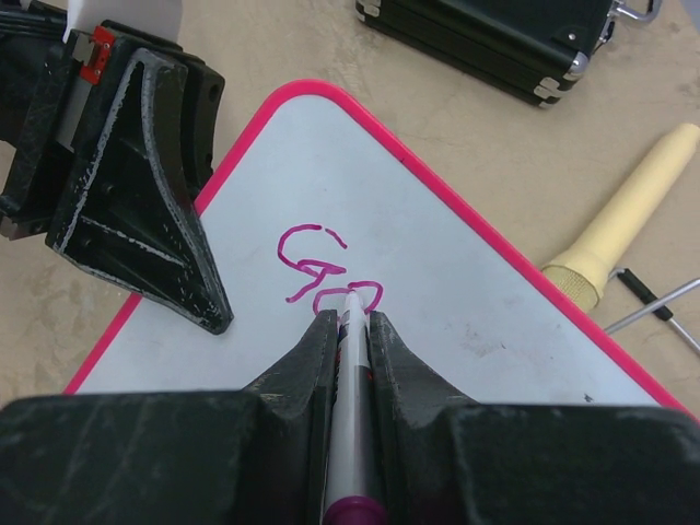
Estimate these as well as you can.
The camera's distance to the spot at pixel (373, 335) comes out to 12 cm.
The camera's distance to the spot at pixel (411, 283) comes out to 18 cm.
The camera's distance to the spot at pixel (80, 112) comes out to 16 cm.
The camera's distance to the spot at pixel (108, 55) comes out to 15 cm.
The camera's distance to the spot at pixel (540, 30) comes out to 34 cm.
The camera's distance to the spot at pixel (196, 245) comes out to 19 cm.
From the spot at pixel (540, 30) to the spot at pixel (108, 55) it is 33 cm.
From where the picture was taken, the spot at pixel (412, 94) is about 39 cm away.
